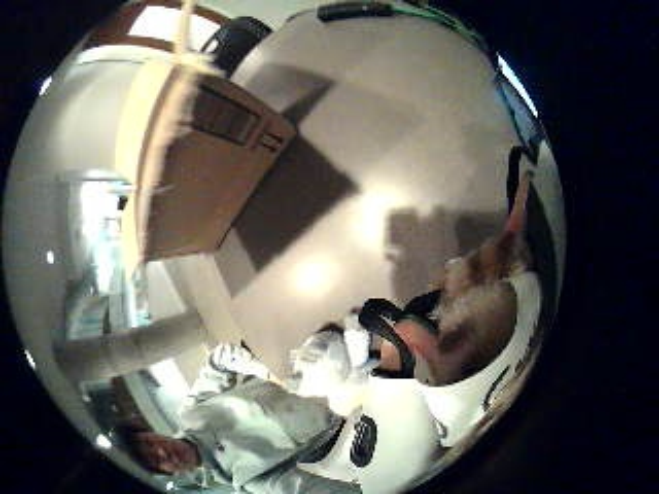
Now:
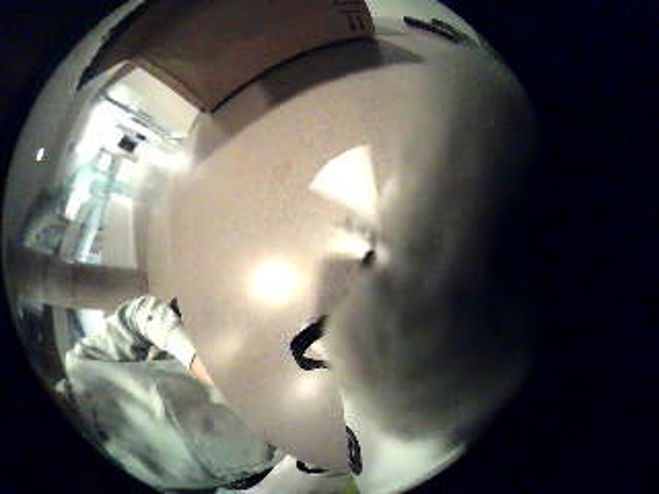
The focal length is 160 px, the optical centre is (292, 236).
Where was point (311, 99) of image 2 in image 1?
[274, 272]
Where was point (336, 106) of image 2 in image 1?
[287, 281]
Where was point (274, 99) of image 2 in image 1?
[255, 263]
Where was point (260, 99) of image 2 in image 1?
[246, 258]
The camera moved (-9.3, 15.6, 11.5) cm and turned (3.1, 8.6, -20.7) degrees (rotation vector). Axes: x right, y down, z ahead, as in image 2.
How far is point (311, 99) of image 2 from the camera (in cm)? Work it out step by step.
Match in image 1: (274, 272)
Lens distortion: too large to triangulate
Depth ≈ 10.3 cm
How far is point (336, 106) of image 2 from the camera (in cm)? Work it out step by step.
Match in image 1: (287, 281)
Lens distortion: too large to triangulate
Depth ≈ 9.2 cm
